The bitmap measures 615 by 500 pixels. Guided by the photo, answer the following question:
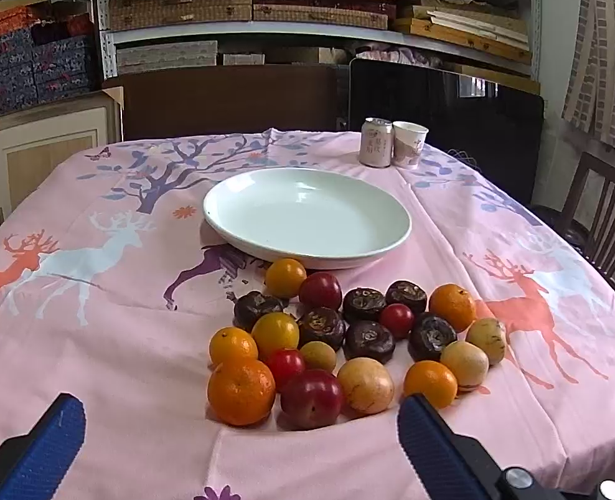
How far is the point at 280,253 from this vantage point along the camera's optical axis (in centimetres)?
36.8

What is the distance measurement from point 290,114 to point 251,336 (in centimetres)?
128.3

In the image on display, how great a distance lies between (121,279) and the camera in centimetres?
36.2

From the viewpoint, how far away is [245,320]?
312mm

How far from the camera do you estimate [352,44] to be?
1.454m

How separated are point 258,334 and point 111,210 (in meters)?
0.343

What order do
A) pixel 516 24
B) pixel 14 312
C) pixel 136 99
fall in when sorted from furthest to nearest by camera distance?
1. pixel 516 24
2. pixel 136 99
3. pixel 14 312

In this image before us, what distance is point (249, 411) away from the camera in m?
0.221

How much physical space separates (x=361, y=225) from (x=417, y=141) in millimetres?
327

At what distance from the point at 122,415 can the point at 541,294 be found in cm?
45.6

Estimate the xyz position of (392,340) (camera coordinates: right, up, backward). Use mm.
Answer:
(70, -71, -300)

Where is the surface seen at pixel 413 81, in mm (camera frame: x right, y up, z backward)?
(431, 656, -1363)

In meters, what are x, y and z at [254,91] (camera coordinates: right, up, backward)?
(-0.179, 0.605, -1.364)

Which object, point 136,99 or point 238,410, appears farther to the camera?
point 136,99

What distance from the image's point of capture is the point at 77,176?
0.619 m

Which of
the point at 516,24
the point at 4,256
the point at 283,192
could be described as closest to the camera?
the point at 4,256

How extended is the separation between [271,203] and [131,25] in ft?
3.783

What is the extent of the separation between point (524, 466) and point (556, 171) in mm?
1799

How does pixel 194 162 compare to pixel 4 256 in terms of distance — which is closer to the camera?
pixel 4 256

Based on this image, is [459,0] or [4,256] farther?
[459,0]

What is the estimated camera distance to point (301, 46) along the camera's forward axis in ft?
4.759

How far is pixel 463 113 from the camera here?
144.3 cm

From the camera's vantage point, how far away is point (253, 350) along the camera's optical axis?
0.880 feet
